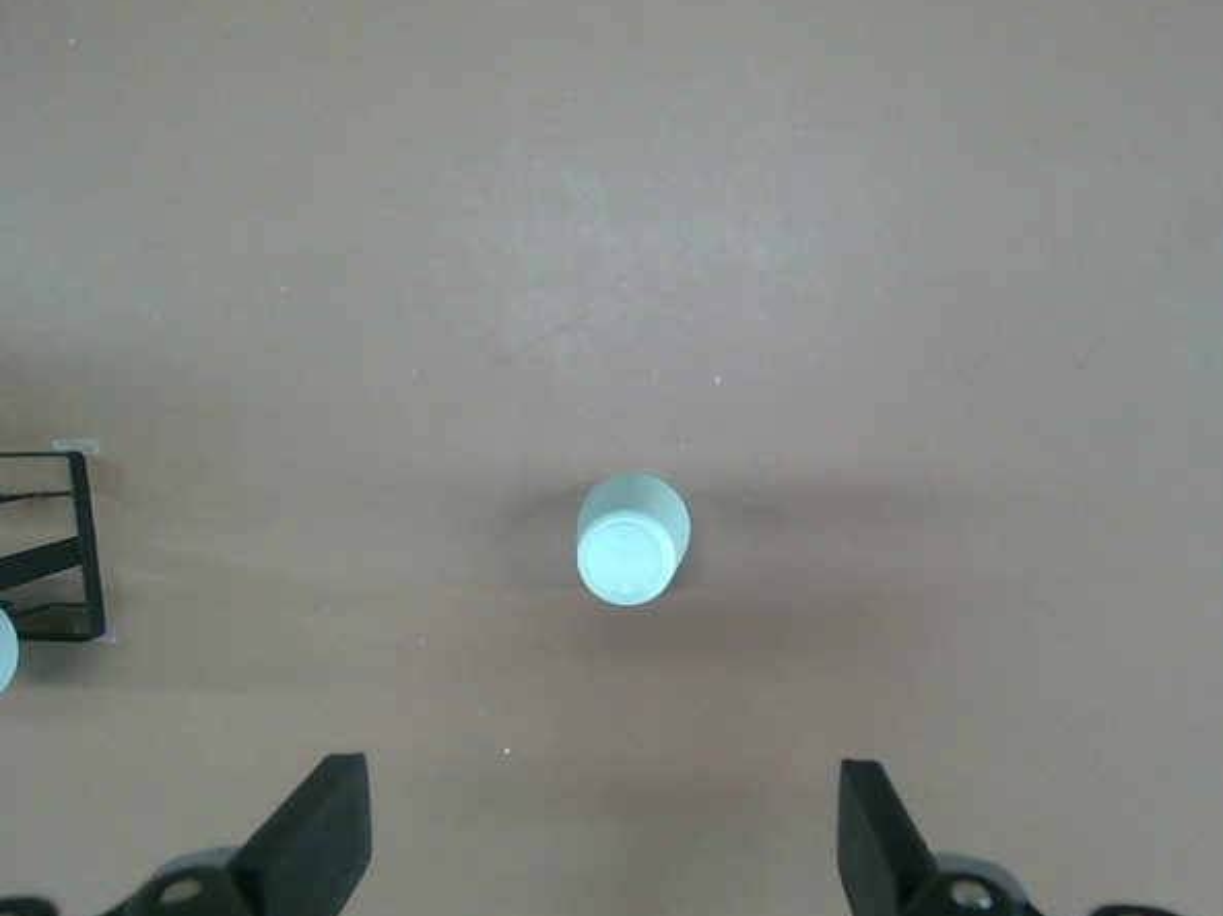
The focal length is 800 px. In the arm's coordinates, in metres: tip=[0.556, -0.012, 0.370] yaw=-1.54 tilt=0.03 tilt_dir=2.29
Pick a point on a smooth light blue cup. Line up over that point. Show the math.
Smooth light blue cup: at (634, 525)
Spot straight below the gripper: (654, 525)
Error right in the picture ~ -0.011 m
Error up in the picture ~ 0.000 m
Picture right, in the arm's axes = (cos(yaw), sin(yaw)) = (cos(-1.54), sin(-1.54)) = (0.031, -1.000)
Picture up, in the arm's axes = (-sin(yaw), cos(yaw)) = (1.000, 0.031)
Move = error right * picture right + error up * picture up = -0.011 * (0.031, -1.000) + 0.000 * (1.000, 0.031) = (0.000, 0.011) m
New position = tip + move = (0.556, -0.012) + (0.000, 0.011) = (0.556, -0.001) m
Length of the move = sqrt(0.000**2 + 0.011**2) = 0.011 m
Lined up to begin with (within 0.02 m)? 0.011 < 0.02, so yes
